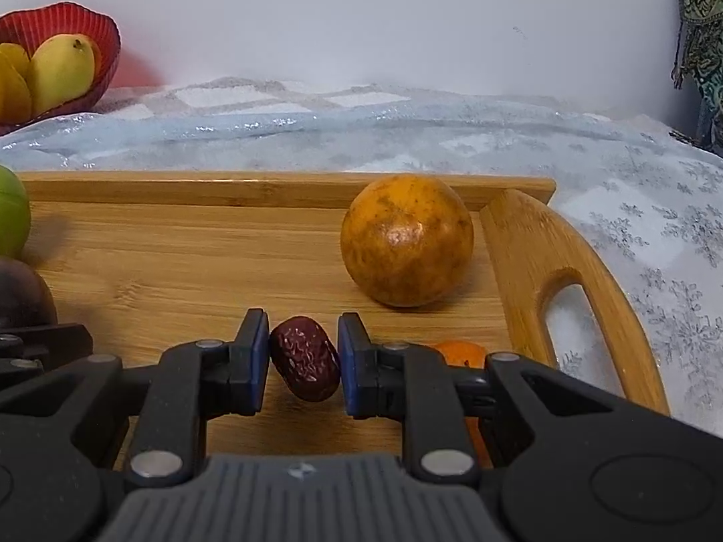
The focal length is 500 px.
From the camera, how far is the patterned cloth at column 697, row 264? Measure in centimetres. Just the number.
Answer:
22.0
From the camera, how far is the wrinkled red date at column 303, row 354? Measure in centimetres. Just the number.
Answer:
13.0
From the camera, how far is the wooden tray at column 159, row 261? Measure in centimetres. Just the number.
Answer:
23.6
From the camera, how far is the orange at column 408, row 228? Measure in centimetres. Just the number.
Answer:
17.8
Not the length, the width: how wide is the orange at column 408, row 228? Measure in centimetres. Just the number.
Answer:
5.1
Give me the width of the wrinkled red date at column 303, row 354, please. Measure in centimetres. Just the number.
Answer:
1.6
